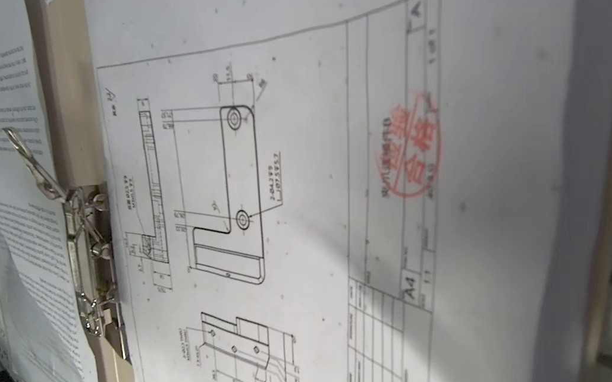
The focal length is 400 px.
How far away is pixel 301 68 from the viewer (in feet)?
0.42

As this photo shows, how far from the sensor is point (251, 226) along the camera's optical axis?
5.99 inches

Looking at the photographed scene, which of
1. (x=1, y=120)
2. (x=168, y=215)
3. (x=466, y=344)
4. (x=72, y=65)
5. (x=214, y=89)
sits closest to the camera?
(x=466, y=344)

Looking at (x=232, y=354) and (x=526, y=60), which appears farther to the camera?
(x=232, y=354)

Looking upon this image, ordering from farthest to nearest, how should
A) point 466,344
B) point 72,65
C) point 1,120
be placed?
point 1,120, point 72,65, point 466,344

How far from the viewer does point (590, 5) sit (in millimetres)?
82

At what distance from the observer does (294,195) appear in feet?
0.45

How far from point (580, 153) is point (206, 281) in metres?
0.14

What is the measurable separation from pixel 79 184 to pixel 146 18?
0.11 metres

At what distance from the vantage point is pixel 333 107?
0.12 m

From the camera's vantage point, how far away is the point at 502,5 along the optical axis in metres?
0.09

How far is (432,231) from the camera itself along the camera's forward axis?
0.11m

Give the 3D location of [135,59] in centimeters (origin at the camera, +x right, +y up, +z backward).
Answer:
(-7.1, 5.1, -18.5)

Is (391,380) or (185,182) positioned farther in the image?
(185,182)

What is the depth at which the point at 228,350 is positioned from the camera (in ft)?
0.56

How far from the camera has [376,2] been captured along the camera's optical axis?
10.9 cm

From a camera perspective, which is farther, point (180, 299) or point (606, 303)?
point (180, 299)

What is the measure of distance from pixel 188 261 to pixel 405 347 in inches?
4.16

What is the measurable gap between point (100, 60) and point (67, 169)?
7.9 centimetres

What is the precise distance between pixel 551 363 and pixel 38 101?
11.52 inches

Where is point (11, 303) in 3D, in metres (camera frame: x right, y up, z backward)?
(-0.266, -0.099, -0.381)

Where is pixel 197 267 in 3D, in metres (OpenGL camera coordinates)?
(-0.047, -0.032, -0.177)

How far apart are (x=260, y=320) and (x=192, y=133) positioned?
0.242ft
